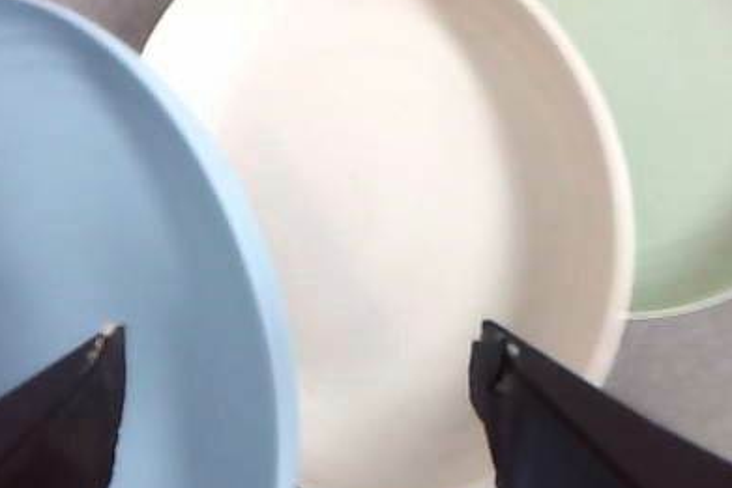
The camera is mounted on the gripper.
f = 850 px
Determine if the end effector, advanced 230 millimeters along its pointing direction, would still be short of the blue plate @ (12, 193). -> No.
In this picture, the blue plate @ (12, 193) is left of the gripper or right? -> left
